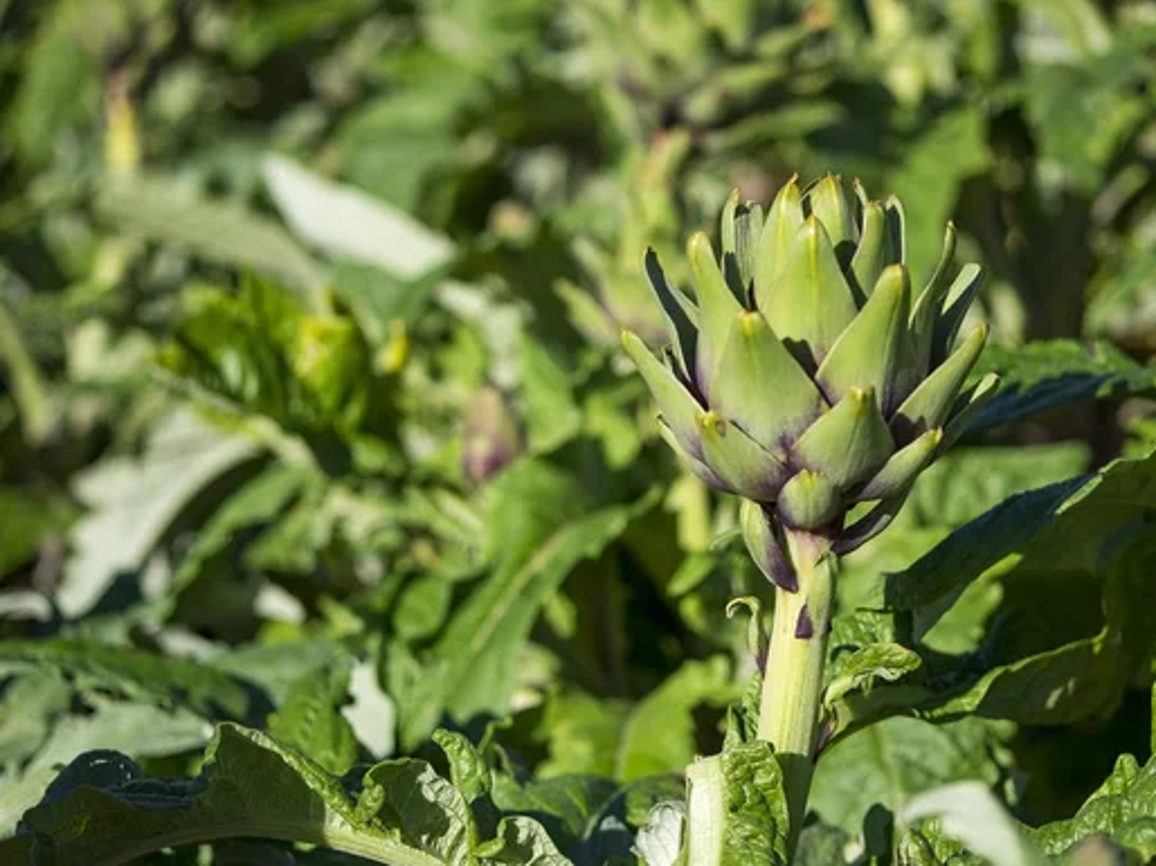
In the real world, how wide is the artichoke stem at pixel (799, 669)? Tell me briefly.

About 1.6 cm across.

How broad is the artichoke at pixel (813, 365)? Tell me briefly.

Looks like 9.5 cm.

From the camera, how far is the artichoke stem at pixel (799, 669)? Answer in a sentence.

That's 69.4 cm.

